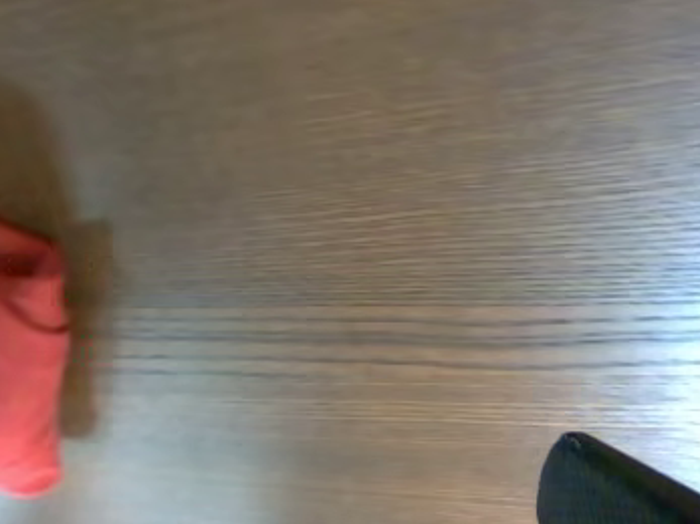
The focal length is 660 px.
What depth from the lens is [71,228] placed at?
274 mm

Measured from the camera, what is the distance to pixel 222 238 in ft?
0.86

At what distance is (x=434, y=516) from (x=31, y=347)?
0.646 feet

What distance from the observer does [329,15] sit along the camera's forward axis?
21.3cm

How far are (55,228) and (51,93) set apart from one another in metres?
0.06

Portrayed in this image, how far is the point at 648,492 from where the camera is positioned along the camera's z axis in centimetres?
8.2

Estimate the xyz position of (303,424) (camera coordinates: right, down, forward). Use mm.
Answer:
(-22, 73, 302)

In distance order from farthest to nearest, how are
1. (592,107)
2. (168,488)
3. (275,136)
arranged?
(168,488) → (275,136) → (592,107)

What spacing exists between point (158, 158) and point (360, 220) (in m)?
0.08

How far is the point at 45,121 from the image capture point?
0.25 m

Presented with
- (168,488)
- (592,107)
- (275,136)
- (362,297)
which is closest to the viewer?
(592,107)

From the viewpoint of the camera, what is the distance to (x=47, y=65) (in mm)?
238

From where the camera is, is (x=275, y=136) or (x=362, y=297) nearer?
(x=275, y=136)

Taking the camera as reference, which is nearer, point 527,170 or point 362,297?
point 527,170

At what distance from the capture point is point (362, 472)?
0.31 meters

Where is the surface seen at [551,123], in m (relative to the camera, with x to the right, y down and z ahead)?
(0.063, -0.044, 0.220)

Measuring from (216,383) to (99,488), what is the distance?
0.12 meters

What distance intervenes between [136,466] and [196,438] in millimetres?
48

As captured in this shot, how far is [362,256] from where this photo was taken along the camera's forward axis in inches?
10.03

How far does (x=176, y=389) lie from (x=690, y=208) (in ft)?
0.72

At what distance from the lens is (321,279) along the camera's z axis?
10.33 inches

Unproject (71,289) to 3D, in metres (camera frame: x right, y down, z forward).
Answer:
(-0.130, 0.013, 0.290)

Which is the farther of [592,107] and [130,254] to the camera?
[130,254]
